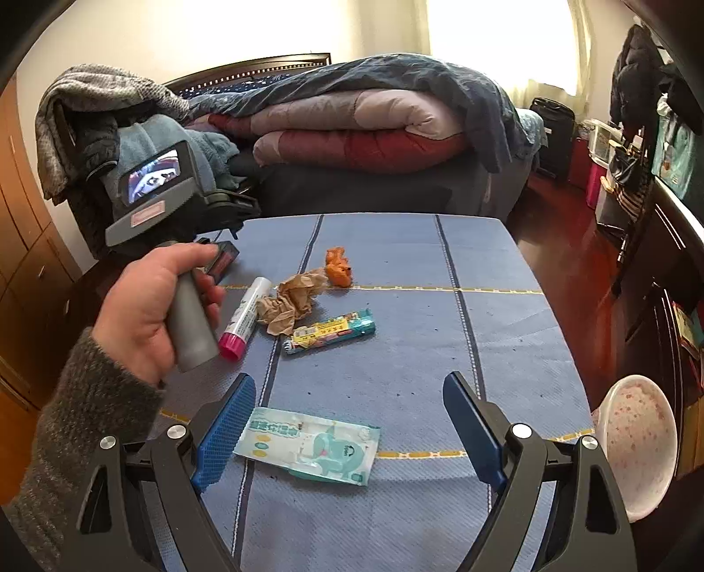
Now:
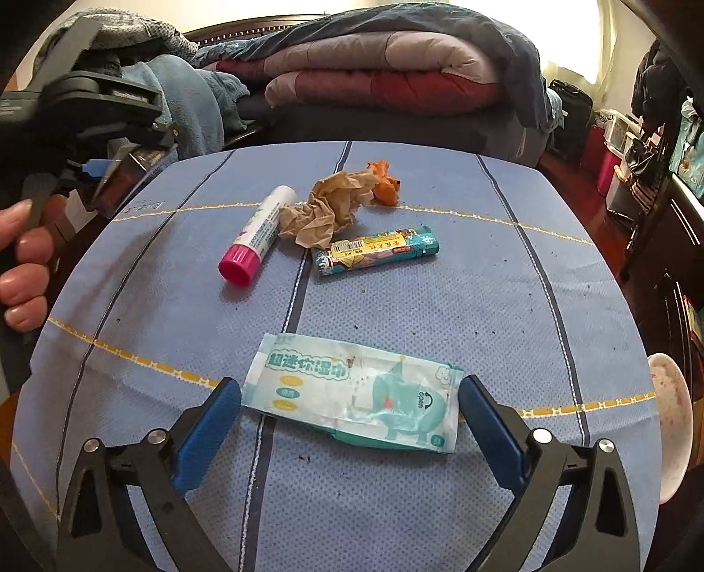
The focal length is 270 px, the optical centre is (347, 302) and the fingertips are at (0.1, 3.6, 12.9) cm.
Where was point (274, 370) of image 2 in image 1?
[253, 431]
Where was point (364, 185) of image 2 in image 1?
[315, 282]
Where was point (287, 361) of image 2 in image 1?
[260, 426]
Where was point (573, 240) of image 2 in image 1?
[517, 293]
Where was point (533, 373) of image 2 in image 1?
[444, 424]
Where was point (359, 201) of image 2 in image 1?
[316, 292]
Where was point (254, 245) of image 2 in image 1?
[240, 333]
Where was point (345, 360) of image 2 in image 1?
[297, 425]
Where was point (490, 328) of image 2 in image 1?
[410, 390]
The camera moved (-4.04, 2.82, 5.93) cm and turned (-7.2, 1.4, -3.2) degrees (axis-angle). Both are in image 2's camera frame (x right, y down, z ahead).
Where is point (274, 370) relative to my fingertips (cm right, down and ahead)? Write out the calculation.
In image 1: (253, 431)
Lens distortion: too large to triangulate
Depth ≈ 11.2 cm
Right of the camera ≈ -3.2 cm
Down from the camera ≈ 2.9 cm
From the fingertips = (right, down, depth) - fingertips = (-3.2, 2.9, 11.2) - (0.1, 3.6, 12.9) = (-3.3, -0.7, -1.7) cm
Between the fingers? maybe
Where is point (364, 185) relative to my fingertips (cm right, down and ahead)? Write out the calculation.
In image 1: (315, 282)
Lens distortion: too large to triangulate
Depth ≈ 15.8 cm
Right of the camera ≈ 1.1 cm
Down from the camera ≈ -7.4 cm
From the fingertips = (right, down, depth) - fingertips = (1.1, -7.4, 15.8) - (0.1, 3.6, 12.9) = (1.0, -11.0, 2.9) cm
Between the fingers? no
